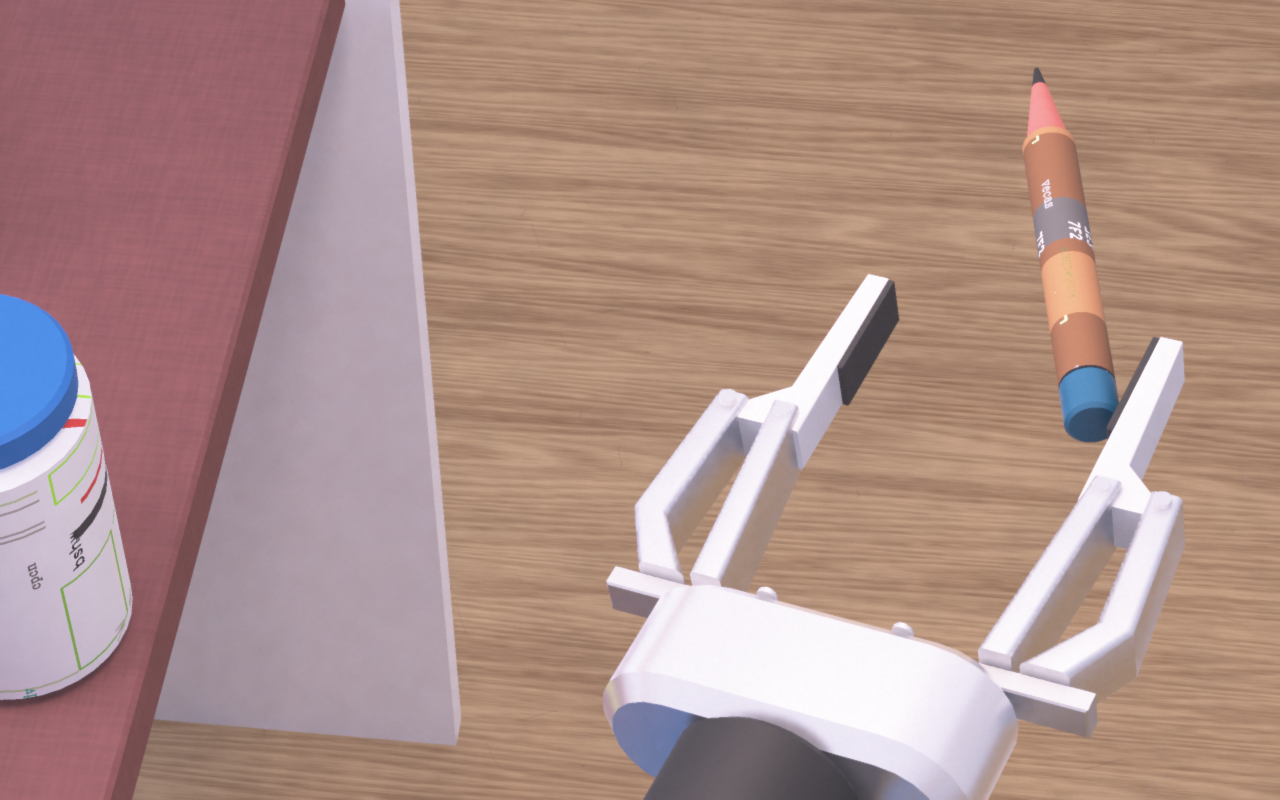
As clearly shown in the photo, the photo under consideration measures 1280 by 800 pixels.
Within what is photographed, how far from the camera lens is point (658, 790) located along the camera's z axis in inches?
27.37

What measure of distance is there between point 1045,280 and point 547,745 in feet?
3.662

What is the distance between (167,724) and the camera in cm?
190.6

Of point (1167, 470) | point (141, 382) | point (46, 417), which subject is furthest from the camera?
point (1167, 470)

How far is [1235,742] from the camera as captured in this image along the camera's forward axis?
6.197 ft

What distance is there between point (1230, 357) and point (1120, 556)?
0.192 meters

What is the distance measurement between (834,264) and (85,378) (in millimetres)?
1144

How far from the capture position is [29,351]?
1.048m

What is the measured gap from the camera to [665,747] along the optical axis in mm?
727

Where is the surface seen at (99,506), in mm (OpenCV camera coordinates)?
(-184, 36, 1080)

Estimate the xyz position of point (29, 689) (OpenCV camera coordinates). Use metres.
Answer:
(-0.213, 0.101, 1.108)

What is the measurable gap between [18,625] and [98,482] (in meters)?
0.057

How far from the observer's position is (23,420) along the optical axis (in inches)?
40.43

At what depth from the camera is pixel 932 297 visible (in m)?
2.139

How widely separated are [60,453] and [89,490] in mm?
29

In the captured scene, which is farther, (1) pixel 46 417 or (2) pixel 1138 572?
(1) pixel 46 417

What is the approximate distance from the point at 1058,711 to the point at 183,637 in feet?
3.899

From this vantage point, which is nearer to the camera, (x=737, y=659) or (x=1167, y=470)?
(x=737, y=659)

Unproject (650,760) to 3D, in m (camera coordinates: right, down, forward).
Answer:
(0.002, 0.083, 0.734)

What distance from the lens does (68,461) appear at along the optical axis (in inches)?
41.23

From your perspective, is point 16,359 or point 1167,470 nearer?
point 16,359

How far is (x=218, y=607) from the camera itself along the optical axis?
1.820m

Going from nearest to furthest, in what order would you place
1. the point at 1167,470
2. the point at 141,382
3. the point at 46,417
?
the point at 46,417
the point at 141,382
the point at 1167,470
